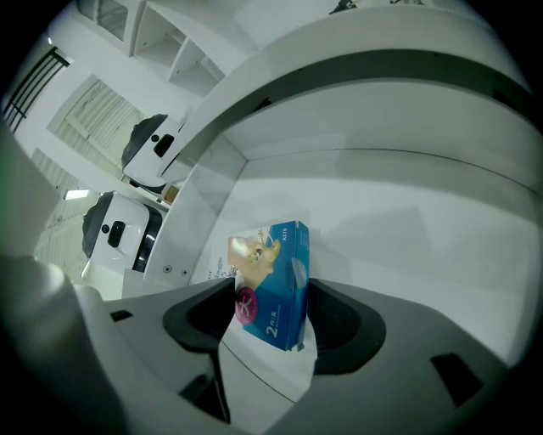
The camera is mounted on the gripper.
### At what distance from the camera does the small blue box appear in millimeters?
75

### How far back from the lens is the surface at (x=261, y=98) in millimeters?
256

